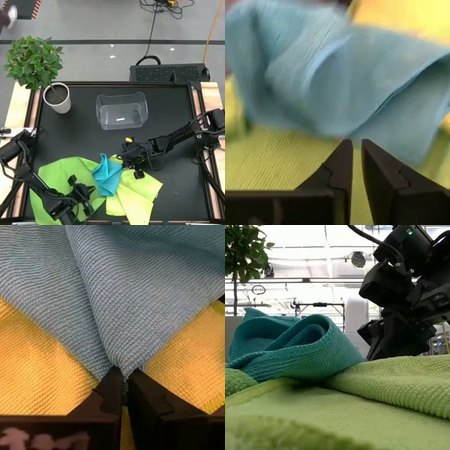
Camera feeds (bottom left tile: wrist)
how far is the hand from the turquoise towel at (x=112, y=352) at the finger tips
0.6 in
